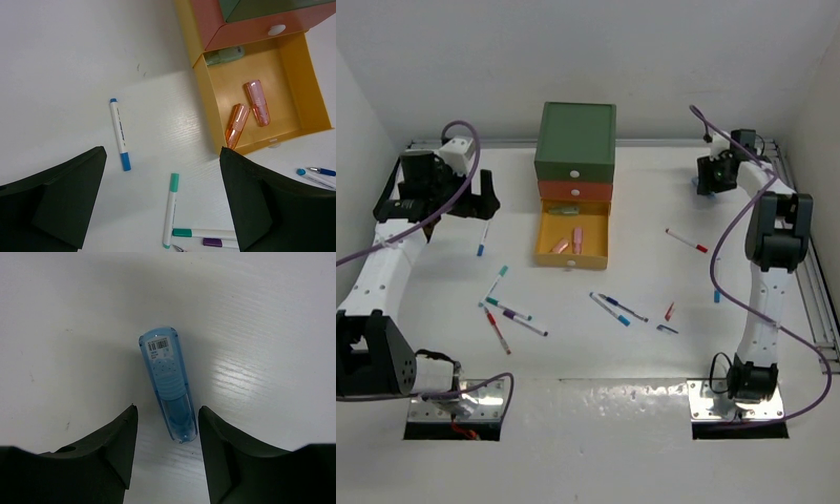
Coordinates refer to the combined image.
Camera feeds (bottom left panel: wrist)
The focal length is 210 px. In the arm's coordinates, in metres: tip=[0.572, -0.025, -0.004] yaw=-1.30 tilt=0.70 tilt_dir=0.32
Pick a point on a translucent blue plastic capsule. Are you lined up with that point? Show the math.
Translucent blue plastic capsule: pixel (166, 370)
Going straight down, the gripper lands at: (167, 410)
Error right in the image ≈ 0.000 m
Error up in the image ≈ 0.030 m
Image right, in the arm's axes = (cos(yaw), sin(yaw)) = (cos(-1.30), sin(-1.30)) = (0.267, -0.964)
Image up, in the arm's axes = (-sin(yaw), cos(yaw)) = (0.964, 0.267)
Move = error right × image right + error up × image up = 0.000 × (0.267, -0.964) + 0.030 × (0.964, 0.267) = (0.029, 0.008) m
Goal = tip + move = (0.572, -0.025) + (0.029, 0.008) = (0.601, -0.017) m
Distance to move = √(0.029² + 0.008²) = 0.030 m
Lined up (within 0.02 m)? 0.030 ≥ 0.02, so no
